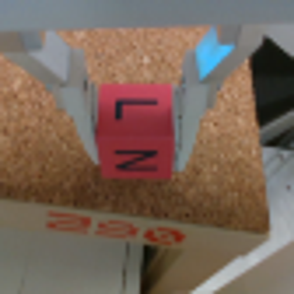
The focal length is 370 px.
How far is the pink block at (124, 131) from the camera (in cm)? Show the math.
Actual size ~ 3.9 cm
Edge pixels: (96, 131), (173, 131)
Apparent size = 173 - 96 = 77 px
Distance = focal length * actual size / apparent size = 370 * 3.9 / 77 = 18.7 cm
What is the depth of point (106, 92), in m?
0.196
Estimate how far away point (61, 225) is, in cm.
21.2
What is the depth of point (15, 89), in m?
0.225
